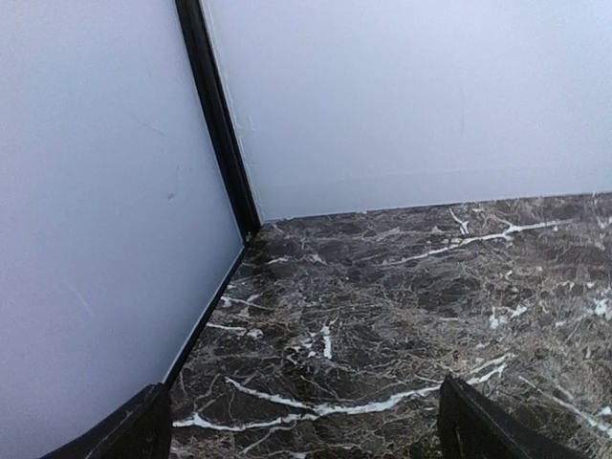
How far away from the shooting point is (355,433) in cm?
19.2

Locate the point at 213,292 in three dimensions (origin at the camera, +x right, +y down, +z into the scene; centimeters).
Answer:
(-11.9, 8.7, 45.0)

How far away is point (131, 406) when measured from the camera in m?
0.07

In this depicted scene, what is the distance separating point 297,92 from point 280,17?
0.12m

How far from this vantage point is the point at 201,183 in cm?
45.2

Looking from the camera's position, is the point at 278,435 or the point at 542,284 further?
the point at 542,284

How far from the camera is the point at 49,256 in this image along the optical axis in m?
0.21

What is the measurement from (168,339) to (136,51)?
341mm

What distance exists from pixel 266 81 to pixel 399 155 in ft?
0.74

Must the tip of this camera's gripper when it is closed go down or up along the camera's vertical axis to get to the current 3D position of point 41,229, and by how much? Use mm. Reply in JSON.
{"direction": "up", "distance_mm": 55}

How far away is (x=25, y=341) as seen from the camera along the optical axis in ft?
0.57

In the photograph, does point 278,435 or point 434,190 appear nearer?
point 278,435

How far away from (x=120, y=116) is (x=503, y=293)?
424mm

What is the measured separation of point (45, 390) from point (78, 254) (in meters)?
0.12

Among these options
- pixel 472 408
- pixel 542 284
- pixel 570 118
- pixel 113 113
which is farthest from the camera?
pixel 570 118

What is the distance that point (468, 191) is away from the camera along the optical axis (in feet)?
1.50

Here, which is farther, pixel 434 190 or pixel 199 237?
pixel 434 190

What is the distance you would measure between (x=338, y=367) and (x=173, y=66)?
41.8 centimetres

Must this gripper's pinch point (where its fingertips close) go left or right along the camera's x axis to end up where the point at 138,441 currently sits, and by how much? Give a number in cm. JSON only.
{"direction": "left", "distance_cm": 4.6}

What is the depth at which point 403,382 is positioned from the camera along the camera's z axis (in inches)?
8.66

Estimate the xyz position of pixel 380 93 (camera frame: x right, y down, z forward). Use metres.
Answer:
(0.116, -0.193, 0.426)

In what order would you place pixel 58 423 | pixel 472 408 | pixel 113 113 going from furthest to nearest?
pixel 113 113 → pixel 58 423 → pixel 472 408

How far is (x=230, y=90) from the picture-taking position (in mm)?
470

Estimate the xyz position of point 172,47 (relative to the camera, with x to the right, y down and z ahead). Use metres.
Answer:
(-0.174, -0.255, 0.386)

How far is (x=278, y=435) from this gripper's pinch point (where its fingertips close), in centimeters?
14.5

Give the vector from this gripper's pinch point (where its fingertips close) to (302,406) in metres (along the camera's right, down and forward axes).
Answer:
(0.001, 0.077, 0.129)

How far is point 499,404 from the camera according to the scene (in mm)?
176
